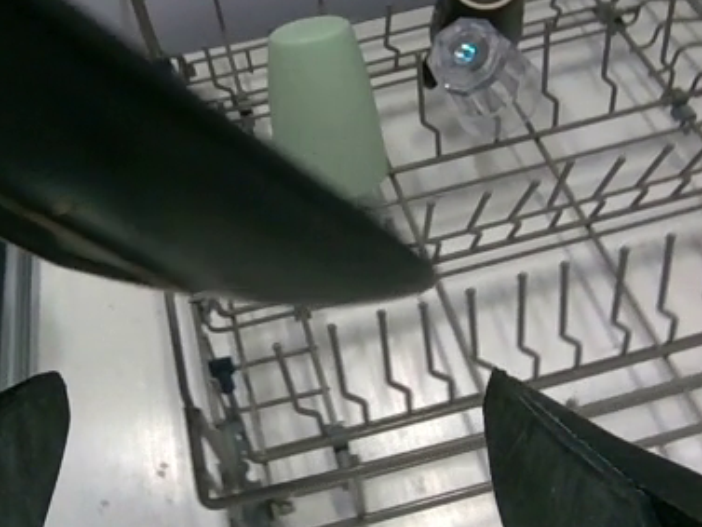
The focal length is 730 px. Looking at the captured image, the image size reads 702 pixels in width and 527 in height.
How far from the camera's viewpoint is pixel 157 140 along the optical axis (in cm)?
12.8

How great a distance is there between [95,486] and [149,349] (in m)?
0.10

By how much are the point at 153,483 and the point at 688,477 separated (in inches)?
15.92

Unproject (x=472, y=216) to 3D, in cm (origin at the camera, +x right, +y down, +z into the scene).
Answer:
(8.1, -3.1, 50.4)

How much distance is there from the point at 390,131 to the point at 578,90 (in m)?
0.15

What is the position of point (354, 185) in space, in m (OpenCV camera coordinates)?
(0.002, -0.052, 0.497)

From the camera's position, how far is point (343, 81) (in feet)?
1.53

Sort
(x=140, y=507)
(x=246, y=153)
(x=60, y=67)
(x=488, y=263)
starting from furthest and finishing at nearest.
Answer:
1. (x=488, y=263)
2. (x=140, y=507)
3. (x=246, y=153)
4. (x=60, y=67)

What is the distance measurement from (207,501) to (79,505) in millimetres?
202

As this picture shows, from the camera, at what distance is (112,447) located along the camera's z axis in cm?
45.9

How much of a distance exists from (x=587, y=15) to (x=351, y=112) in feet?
0.92

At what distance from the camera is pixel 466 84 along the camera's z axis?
19.13 inches

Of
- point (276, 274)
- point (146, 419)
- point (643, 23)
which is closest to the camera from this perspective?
point (276, 274)

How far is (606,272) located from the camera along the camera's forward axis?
511mm

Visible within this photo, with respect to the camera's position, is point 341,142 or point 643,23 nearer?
point 341,142

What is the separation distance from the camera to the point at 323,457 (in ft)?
1.47

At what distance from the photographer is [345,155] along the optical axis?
484mm

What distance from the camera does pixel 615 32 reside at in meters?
0.61

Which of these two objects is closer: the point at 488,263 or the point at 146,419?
the point at 146,419

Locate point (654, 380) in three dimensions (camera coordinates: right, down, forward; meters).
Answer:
(0.188, 0.073, 0.464)

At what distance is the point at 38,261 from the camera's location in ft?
1.79

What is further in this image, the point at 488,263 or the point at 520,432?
the point at 488,263

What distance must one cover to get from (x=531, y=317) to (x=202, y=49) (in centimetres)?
37.9
